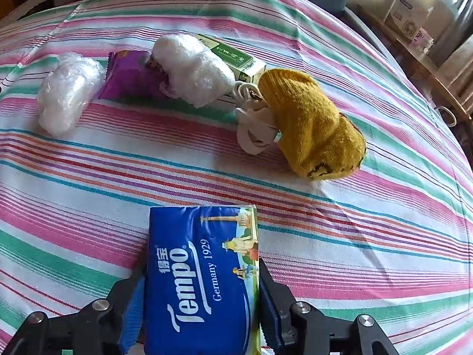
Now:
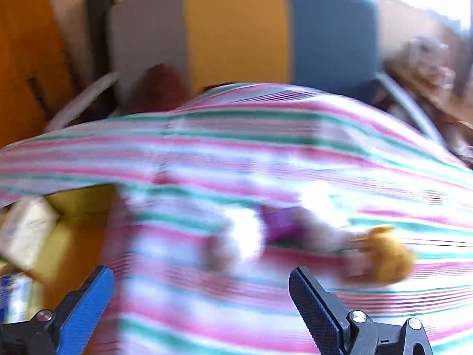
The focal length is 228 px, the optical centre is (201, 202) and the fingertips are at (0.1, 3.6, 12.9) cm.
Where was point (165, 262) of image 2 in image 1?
out of view
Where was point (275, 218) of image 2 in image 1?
[118, 61]
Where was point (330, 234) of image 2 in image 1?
[200, 77]
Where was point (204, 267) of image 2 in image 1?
[34, 131]
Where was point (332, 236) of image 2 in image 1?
[203, 80]
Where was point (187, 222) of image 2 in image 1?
[37, 88]
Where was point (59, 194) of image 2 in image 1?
out of view
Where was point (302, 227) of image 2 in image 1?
[161, 72]
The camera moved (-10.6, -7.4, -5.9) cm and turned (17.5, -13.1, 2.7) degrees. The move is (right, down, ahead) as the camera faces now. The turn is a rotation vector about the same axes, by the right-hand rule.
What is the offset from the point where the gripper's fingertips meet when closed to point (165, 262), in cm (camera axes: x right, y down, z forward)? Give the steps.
Match in image 1: out of view, so can't triangulate
Estimated depth: about 25.0 cm
Right of the camera: about -4.0 cm
Down from the camera: about 6.9 cm
From the fingertips = (right, down, depth) - fingertips = (-4.0, 6.9, 25.0) - (0.1, 3.6, 12.9) = (-4.1, 3.3, 12.1) cm
Between the fingers? no
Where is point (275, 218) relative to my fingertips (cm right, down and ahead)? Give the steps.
Match in image 1: (118, 61)
Lens distortion: too large to triangulate
Estimated depth: about 24.1 cm
Right of the camera: about 8.1 cm
Down from the camera: about 1.8 cm
From the fingertips = (right, down, depth) - fingertips = (8.1, 1.8, 24.1) - (0.1, 3.6, 12.9) = (8.0, -1.8, 11.2) cm
Between the fingers? no
